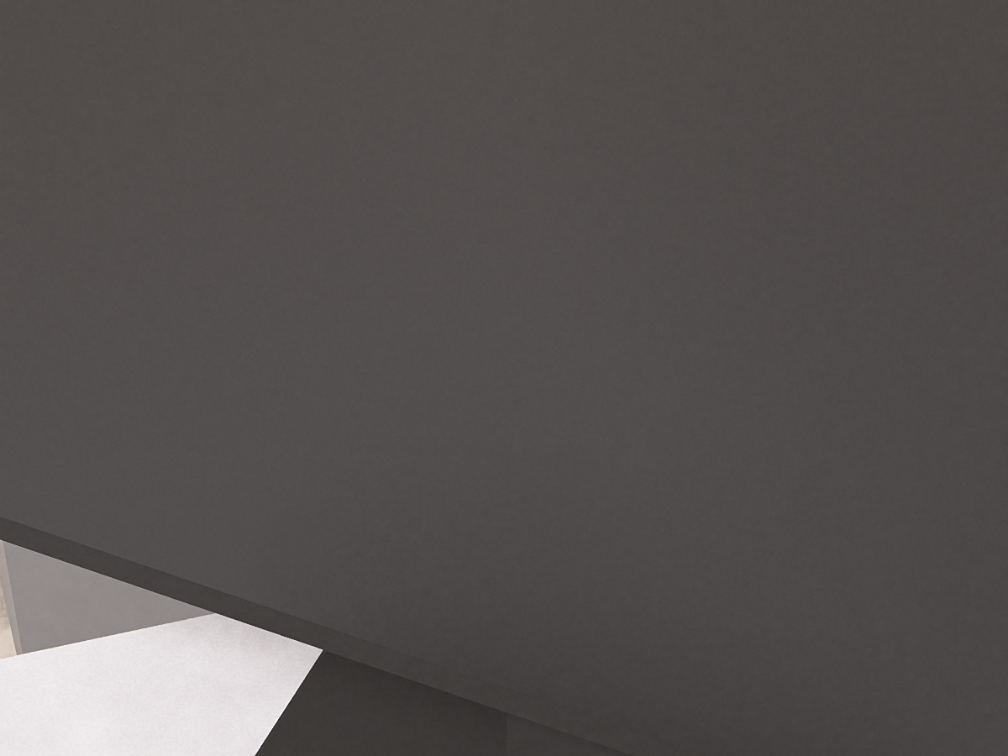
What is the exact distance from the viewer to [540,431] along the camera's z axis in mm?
724

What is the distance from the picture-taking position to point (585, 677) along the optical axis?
78.0 centimetres

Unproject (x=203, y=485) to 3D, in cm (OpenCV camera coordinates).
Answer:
(-8.2, 2.9, 79.5)

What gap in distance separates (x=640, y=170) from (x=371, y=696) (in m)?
0.29

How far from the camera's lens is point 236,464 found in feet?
2.57

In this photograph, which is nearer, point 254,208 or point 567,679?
point 254,208

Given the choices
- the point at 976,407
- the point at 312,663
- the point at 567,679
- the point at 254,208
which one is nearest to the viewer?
the point at 976,407

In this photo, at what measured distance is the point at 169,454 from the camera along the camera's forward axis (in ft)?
2.60

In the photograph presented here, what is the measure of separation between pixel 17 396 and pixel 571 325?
7.31 inches

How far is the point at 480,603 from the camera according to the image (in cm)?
77.8

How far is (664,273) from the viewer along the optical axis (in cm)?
67.2

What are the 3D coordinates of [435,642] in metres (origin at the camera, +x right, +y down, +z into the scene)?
(-0.019, 0.072, 0.797)

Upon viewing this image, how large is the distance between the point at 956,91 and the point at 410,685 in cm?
35.6

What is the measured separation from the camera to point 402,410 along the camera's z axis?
2.430 ft

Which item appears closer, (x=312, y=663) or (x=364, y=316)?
(x=364, y=316)

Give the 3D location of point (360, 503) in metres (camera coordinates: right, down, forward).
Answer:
(-0.038, 0.033, 0.772)

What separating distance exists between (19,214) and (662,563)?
0.615 feet

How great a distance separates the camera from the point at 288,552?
799mm

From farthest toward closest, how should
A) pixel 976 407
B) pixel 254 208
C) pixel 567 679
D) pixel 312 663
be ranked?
1. pixel 312 663
2. pixel 567 679
3. pixel 254 208
4. pixel 976 407

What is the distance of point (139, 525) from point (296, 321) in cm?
11.2

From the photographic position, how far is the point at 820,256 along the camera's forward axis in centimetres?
64.9

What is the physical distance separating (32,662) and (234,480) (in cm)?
16.6

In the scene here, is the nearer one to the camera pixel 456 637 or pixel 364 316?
pixel 364 316
